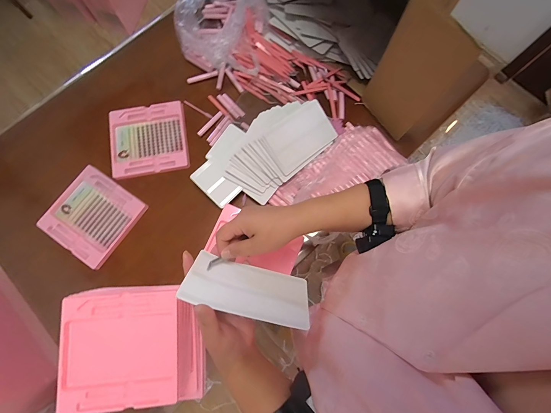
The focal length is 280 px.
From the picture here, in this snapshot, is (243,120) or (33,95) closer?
(243,120)

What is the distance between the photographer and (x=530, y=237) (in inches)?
7.97

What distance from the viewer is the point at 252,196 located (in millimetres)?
692

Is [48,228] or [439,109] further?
[439,109]

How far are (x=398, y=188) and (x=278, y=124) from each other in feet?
1.201

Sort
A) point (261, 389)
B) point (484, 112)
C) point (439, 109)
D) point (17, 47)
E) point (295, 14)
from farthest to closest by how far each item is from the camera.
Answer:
point (17, 47) → point (484, 112) → point (439, 109) → point (295, 14) → point (261, 389)

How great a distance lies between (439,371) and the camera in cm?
22.1

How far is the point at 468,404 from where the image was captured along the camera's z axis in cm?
19.1

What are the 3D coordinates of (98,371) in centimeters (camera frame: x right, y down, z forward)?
(-30.3, 28.2, 48.3)

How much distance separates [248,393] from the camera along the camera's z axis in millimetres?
372

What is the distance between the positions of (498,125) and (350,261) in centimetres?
170.9

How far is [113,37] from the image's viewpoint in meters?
1.844

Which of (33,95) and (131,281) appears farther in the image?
(33,95)

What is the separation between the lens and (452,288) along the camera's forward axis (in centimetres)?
24.1

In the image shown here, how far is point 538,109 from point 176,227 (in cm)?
212.5

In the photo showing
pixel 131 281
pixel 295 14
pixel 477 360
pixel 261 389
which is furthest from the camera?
pixel 295 14

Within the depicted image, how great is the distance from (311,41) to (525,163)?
65.9 cm

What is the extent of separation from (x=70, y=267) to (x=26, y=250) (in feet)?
0.367

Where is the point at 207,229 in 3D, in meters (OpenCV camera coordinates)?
(-0.169, 0.058, 0.706)

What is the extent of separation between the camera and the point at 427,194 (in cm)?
38.6

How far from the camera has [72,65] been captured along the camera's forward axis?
1819mm

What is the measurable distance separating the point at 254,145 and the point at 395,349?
1.648 feet

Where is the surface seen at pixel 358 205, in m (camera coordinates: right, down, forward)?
(0.119, -0.002, 0.407)
